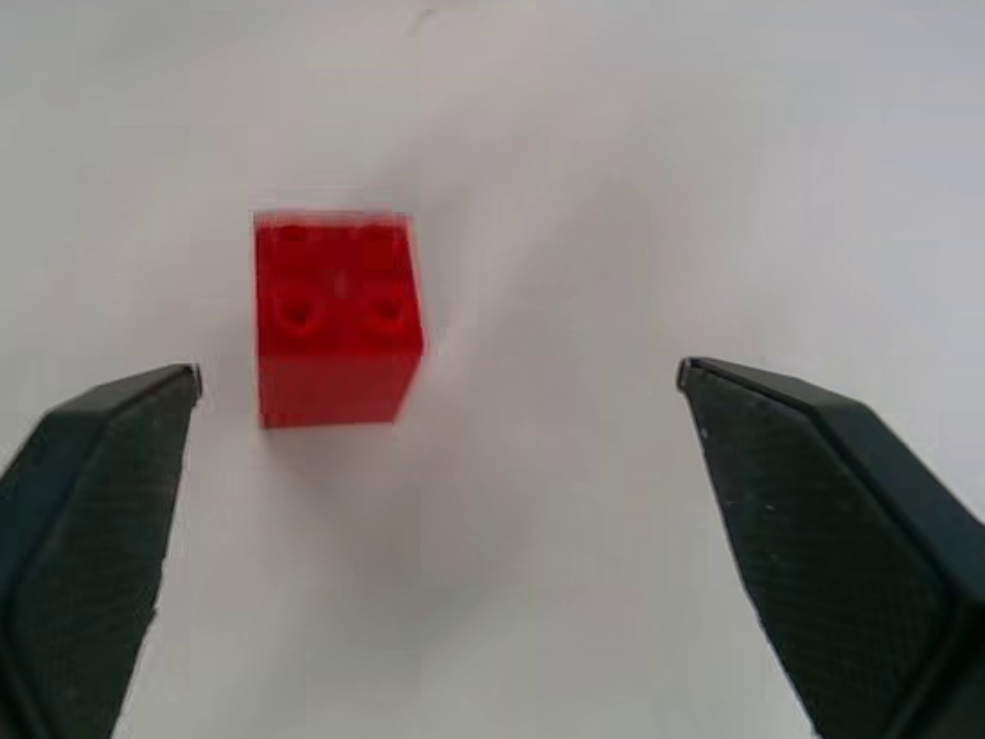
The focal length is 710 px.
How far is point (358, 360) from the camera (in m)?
0.136
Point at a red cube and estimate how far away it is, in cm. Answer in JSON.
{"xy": [335, 319], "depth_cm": 13.7}
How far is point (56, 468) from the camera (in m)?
0.067
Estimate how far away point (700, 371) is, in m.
0.098
